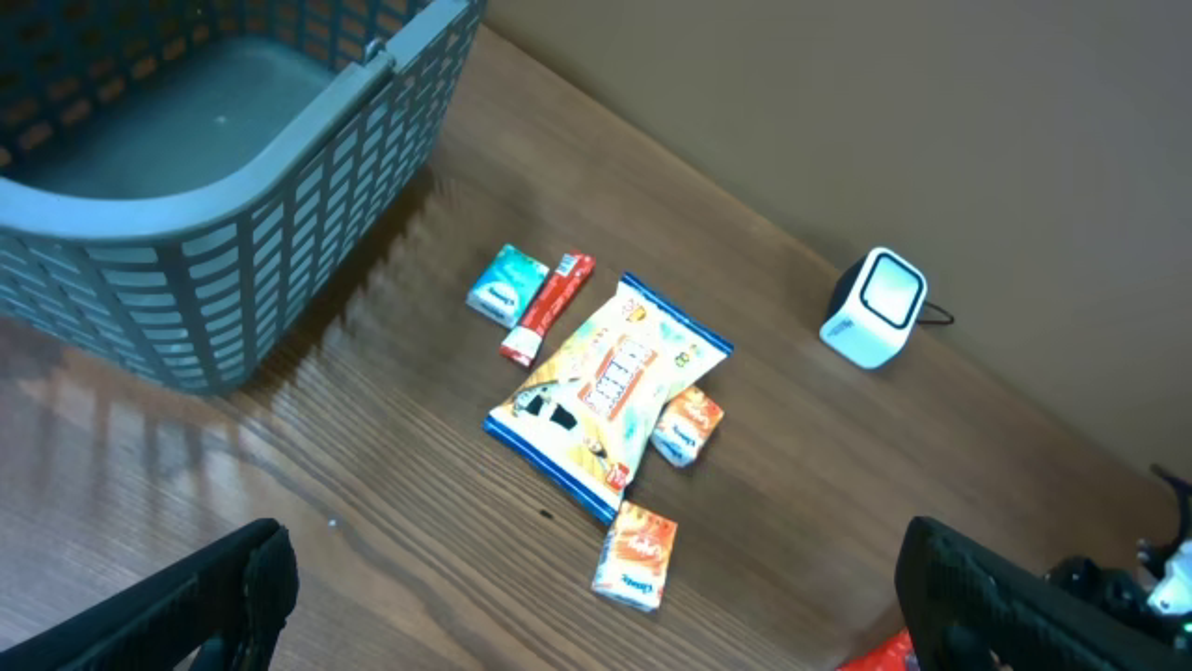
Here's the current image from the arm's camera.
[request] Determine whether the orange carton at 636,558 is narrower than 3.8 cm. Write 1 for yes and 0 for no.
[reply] 0
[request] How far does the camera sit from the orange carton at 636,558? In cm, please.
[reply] Around 49.3 cm.
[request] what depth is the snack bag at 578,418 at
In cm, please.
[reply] It's about 53.8 cm away.
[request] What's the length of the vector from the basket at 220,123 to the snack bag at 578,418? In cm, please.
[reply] Straight line: 42.2 cm.
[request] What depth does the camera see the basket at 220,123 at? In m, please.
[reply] It's 0.547 m away.
